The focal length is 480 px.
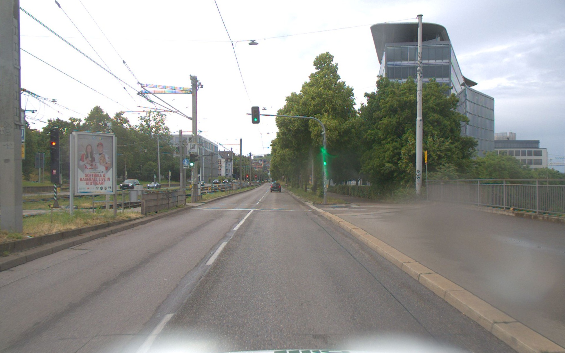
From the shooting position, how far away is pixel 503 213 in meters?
18.8

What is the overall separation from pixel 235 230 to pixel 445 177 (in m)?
17.6

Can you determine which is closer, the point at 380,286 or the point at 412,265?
the point at 380,286

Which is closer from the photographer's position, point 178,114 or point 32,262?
point 32,262

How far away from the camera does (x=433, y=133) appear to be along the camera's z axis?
31.3 metres

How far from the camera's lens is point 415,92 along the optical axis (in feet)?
107

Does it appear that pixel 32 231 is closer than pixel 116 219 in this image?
Yes

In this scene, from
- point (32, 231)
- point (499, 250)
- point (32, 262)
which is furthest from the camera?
point (32, 231)

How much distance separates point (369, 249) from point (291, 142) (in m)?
31.0

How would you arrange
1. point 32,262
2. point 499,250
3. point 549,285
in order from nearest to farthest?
1. point 549,285
2. point 32,262
3. point 499,250

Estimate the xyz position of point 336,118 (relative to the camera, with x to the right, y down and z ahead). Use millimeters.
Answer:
(3971, -4171, 37908)

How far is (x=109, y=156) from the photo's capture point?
1530 centimetres

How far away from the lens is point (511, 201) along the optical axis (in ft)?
60.9

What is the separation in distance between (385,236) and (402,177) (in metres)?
20.6

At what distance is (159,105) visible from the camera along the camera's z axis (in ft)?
105

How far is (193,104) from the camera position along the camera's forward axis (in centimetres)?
3163

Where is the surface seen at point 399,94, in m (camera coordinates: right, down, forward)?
(7.74, -5.17, 32.68)

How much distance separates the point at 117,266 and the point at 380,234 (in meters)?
6.53

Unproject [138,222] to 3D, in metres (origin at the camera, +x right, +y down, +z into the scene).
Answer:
(-4.89, 1.54, 15.66)

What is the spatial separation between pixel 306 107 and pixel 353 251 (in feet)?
94.9

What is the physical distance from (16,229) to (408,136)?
25496mm

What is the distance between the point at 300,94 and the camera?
156 feet

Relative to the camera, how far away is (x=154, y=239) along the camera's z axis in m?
11.9
